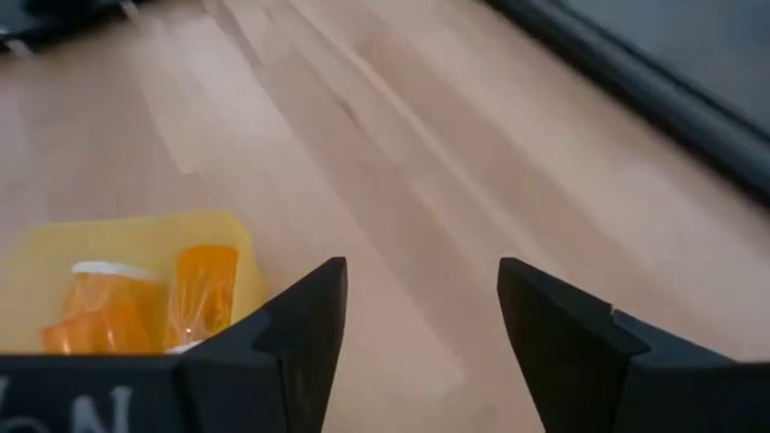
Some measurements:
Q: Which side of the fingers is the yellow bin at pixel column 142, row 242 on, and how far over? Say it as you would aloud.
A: Left by fifteen centimetres
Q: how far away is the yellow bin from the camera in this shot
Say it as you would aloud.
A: Twenty-three centimetres
